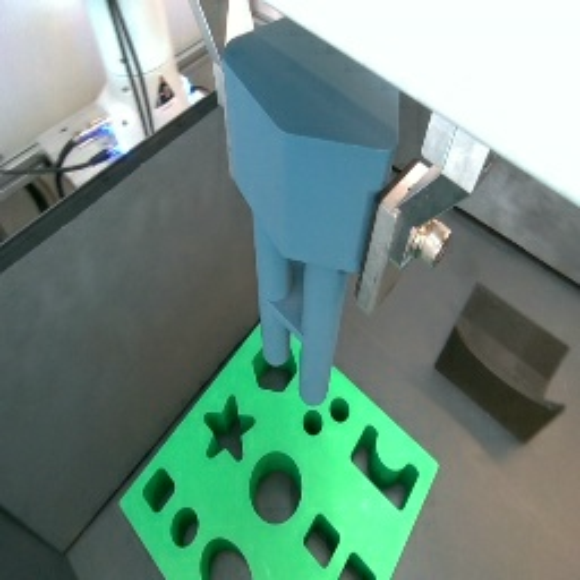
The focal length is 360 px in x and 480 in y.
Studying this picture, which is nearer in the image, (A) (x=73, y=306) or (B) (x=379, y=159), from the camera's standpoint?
(B) (x=379, y=159)

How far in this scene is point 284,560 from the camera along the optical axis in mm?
323

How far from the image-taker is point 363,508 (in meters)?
0.343

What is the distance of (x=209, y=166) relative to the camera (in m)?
0.453

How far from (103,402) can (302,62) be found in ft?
1.183

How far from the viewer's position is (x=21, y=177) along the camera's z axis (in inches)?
26.05

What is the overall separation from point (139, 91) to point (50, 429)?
14.77 inches

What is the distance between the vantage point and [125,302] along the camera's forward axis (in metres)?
0.399

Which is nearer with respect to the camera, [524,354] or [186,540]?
[186,540]

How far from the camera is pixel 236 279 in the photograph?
476 millimetres

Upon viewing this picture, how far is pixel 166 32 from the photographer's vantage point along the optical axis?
54.1cm

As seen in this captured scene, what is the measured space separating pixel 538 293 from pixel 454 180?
0.531 meters

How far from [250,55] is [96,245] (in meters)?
0.313

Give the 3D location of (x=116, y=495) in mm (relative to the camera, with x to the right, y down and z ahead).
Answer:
(-189, 173, 399)

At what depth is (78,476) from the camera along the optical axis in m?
0.376

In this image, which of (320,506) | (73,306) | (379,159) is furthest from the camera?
(73,306)

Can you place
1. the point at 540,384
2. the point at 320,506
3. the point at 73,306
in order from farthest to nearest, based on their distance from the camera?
the point at 540,384 > the point at 73,306 > the point at 320,506

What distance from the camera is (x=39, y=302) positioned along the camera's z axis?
1.156 feet

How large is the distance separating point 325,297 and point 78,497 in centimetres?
35.7

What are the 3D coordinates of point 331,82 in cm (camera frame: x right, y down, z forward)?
(1.8, -5.9, 13.3)

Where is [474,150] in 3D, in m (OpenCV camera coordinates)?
(0.051, -0.028, 0.093)

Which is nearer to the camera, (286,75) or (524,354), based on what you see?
(286,75)

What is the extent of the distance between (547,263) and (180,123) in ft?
1.803
